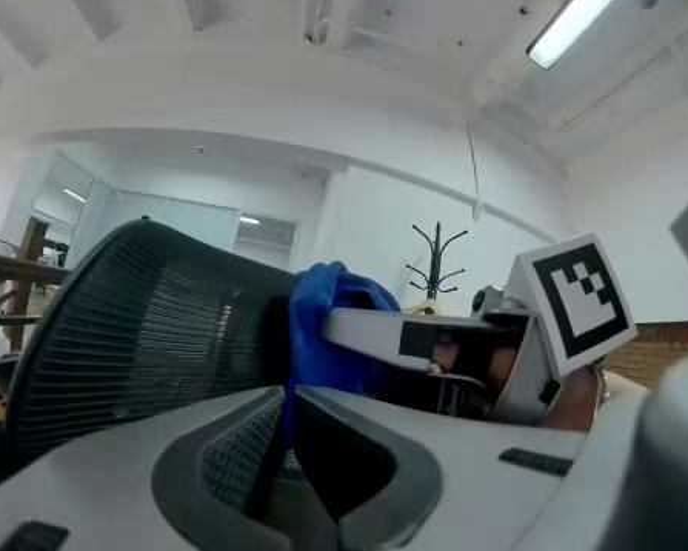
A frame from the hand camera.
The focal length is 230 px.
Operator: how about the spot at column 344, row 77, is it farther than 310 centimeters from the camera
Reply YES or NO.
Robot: NO.
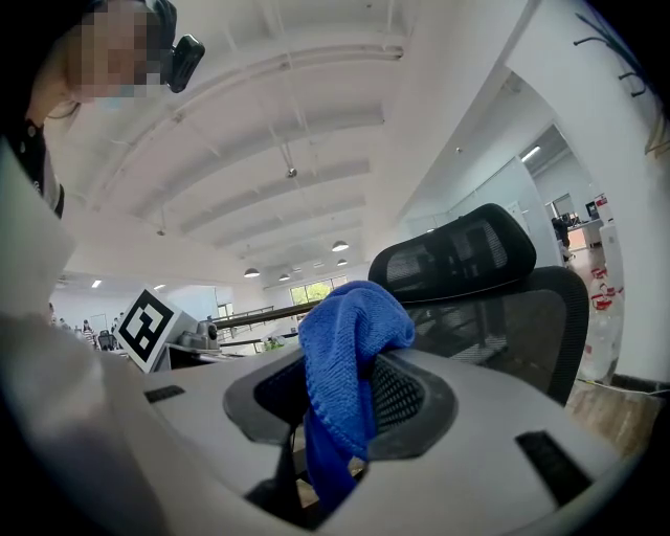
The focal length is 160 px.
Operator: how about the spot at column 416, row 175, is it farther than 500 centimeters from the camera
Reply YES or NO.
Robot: NO.
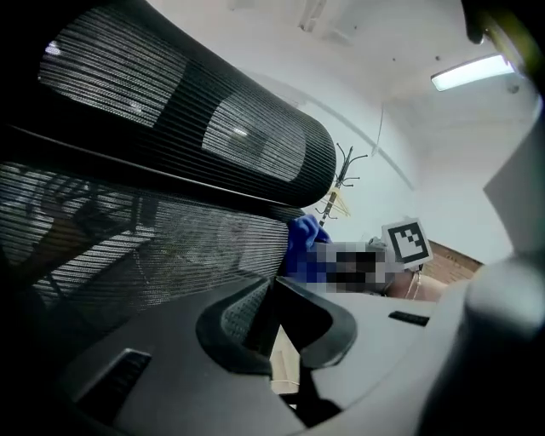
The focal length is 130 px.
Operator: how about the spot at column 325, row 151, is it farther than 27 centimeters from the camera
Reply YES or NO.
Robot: NO.
